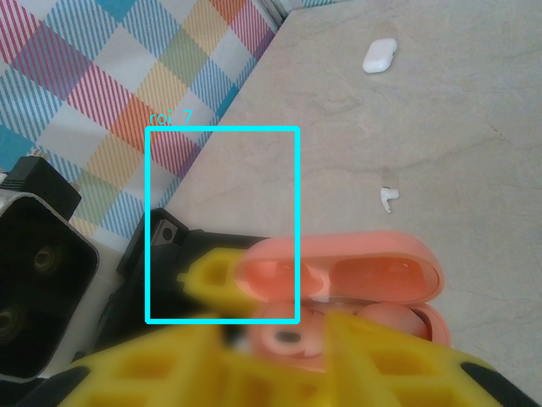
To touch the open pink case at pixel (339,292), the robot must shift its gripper 20 millimeters right, 6 millimeters up and 8 millimeters forward.
